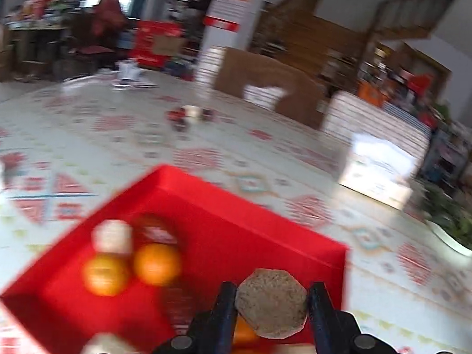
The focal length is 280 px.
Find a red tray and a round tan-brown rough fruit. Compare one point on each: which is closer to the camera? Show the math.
Red tray: at (228, 236), depth ≈ 28.9 cm
Round tan-brown rough fruit: at (270, 298), depth ≈ 11.4 cm
Compare the depths: 11.4 < 28.9
Closer to the camera: round tan-brown rough fruit
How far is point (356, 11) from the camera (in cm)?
376.2
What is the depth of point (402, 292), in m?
0.319
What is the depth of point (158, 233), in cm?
22.7
